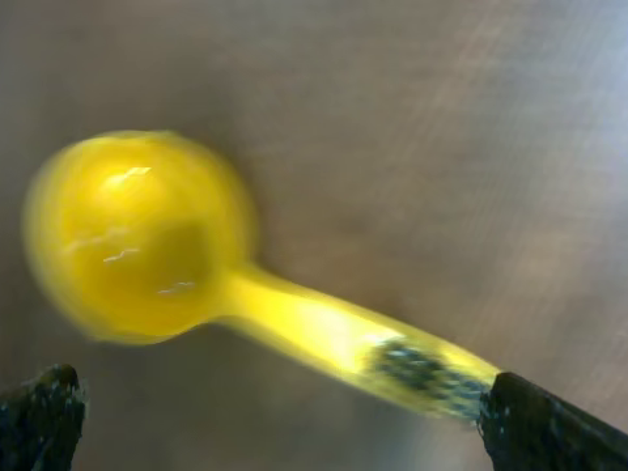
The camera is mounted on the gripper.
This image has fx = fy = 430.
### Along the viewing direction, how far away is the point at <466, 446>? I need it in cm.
13.9 cm

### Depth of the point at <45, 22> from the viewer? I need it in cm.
15.8 cm

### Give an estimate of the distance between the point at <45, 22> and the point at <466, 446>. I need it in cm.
21.6 cm

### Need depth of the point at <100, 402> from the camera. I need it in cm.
18.5 cm

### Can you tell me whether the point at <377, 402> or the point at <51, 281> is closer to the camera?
the point at <377, 402>

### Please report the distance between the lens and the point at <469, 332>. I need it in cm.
13.2 cm

